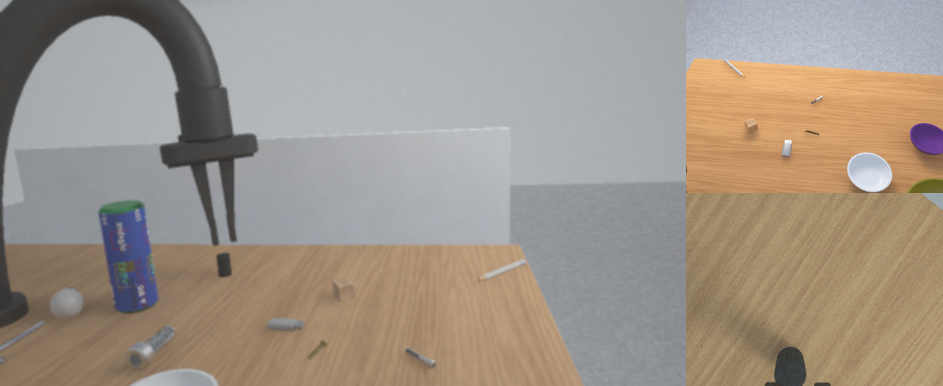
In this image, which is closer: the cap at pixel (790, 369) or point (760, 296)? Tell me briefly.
The cap at pixel (790, 369), I think.
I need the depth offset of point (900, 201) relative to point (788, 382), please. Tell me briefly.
Around 35 millimetres deeper.
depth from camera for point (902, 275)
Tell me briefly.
Estimated at 186 millimetres.
